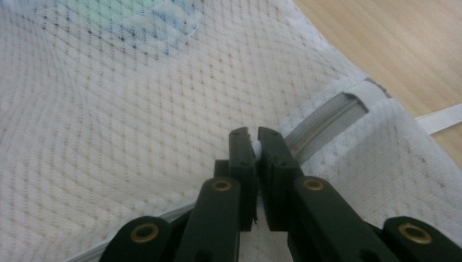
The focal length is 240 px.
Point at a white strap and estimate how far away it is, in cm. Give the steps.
Position in the image: (439, 116)
Edges: (438, 110), (444, 129)
Size in the image = sqrt((444 - 438)^2 + (129 - 110)^2) = 20 px
True size ≈ 1.1 cm
Distance from the camera = focal length * true size / size in the image = 240 * 1.1 / 20 = 13.2 cm
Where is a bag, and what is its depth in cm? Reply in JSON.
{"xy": [110, 109], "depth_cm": 13.7}
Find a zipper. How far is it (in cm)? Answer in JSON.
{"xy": [328, 116], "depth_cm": 11.1}
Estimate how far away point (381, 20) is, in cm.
15.9
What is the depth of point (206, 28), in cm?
15.0
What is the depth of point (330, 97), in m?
0.12
